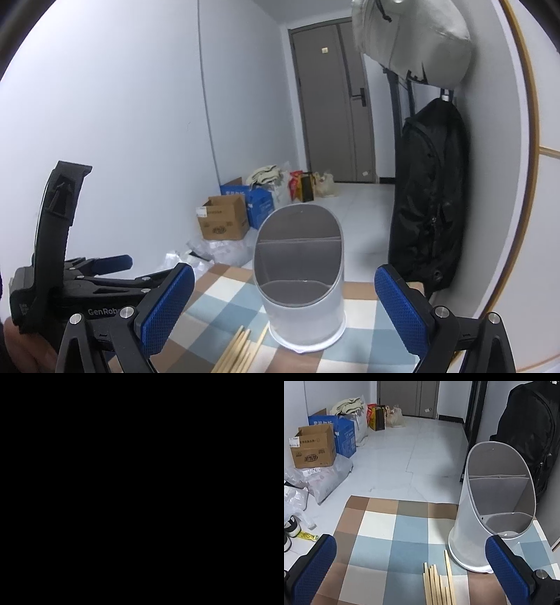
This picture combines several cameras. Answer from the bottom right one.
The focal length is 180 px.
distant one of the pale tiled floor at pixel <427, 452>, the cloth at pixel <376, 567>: the pale tiled floor
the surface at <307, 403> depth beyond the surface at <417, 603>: 28.2 in
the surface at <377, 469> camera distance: 47.8 in
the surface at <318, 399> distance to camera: 41.2 in
